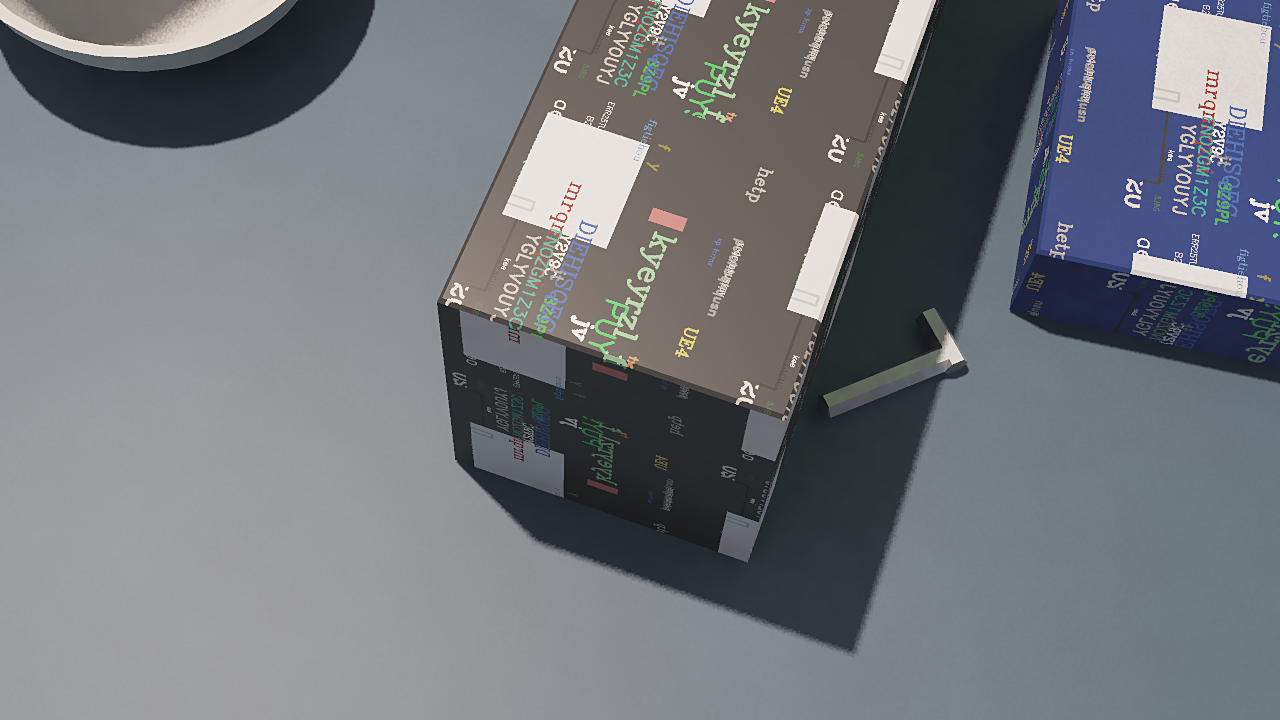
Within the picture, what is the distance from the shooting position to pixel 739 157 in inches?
14.73

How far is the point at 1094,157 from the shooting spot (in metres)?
0.43

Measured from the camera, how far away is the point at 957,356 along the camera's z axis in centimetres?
43.8

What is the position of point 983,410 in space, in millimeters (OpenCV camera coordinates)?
(79, 12, 439)

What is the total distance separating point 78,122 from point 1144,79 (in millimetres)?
254

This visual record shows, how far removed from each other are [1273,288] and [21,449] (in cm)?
28.0

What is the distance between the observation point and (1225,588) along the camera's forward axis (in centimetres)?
42.2

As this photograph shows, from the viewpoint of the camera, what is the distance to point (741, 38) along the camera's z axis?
38.6cm

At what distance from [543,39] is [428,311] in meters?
0.08

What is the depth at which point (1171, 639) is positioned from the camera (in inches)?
16.39

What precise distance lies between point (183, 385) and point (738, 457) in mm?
138

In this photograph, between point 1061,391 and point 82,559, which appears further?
point 1061,391

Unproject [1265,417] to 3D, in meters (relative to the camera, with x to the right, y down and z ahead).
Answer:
(0.144, 0.013, 0.441)

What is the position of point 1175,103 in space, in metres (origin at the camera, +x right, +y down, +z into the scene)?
(0.124, -0.060, 0.443)

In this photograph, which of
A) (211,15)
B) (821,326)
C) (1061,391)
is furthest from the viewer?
(211,15)

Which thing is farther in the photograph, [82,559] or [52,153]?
[52,153]

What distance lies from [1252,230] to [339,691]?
0.740ft

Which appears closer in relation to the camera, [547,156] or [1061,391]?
[547,156]

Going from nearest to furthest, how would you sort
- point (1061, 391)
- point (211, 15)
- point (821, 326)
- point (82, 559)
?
point (821, 326) < point (82, 559) < point (1061, 391) < point (211, 15)

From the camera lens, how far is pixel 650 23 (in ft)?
1.27

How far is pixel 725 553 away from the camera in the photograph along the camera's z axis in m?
0.42

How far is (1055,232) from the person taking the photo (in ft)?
1.40

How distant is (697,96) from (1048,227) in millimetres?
95
